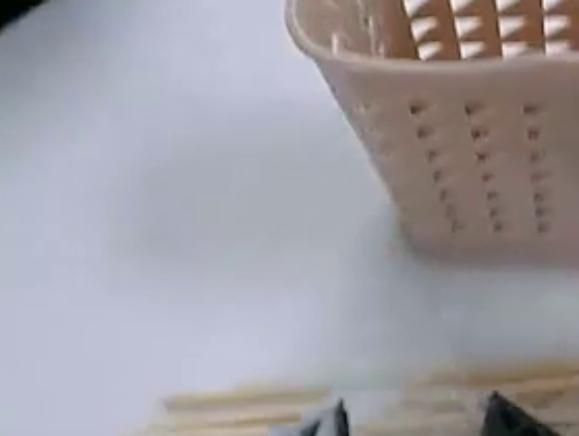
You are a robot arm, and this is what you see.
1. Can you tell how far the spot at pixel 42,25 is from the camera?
Roughly 19.2 inches
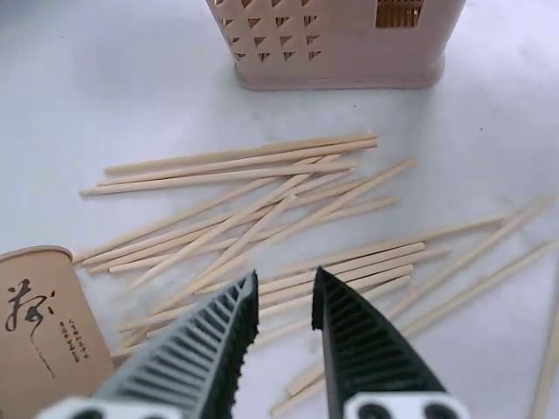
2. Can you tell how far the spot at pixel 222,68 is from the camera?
Roughly 11.8 inches
